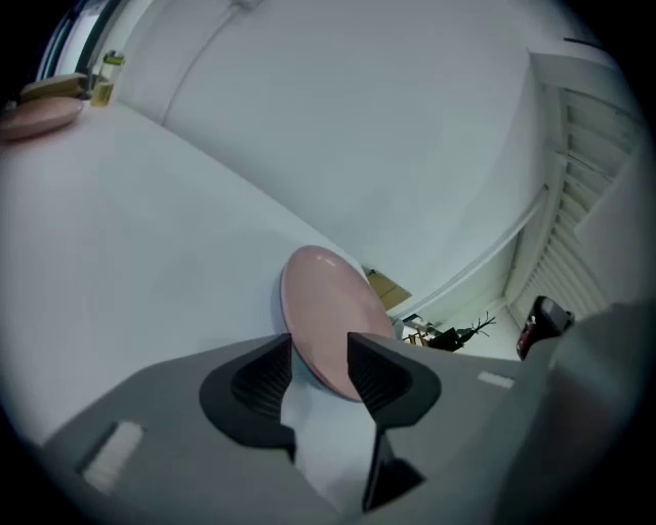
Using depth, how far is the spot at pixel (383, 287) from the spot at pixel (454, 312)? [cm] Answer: 242 cm
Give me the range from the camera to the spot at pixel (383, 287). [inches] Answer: 36 in
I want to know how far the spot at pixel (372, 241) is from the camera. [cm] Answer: 70 cm
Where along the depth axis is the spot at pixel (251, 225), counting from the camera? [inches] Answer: 11 in
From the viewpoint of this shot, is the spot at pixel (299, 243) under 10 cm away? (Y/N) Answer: N
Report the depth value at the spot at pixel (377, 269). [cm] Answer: 83 cm
